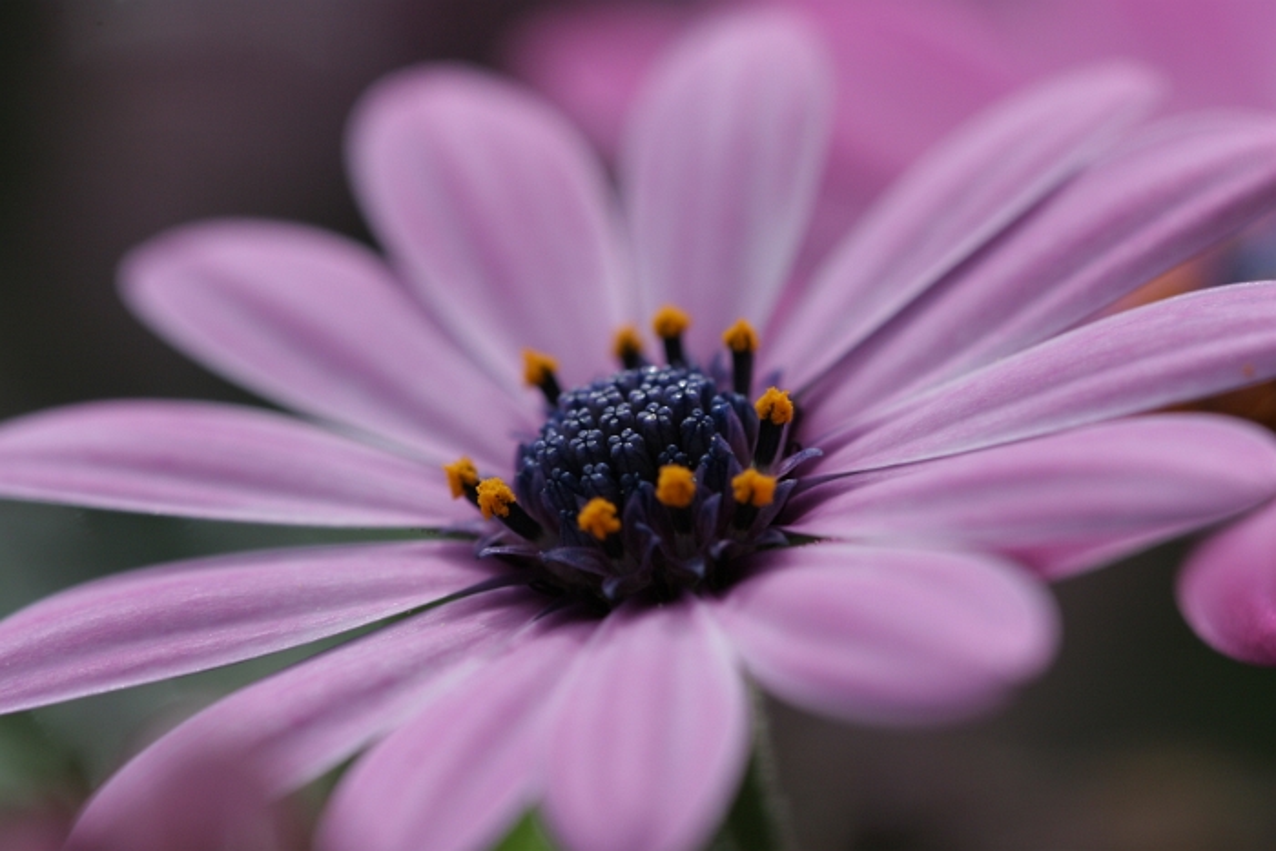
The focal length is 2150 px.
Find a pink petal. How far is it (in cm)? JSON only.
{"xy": [318, 334], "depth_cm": 8.9}
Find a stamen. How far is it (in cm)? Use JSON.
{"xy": [771, 423], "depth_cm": 8.0}
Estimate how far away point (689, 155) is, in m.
0.09
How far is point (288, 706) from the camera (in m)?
0.07
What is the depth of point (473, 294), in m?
0.09
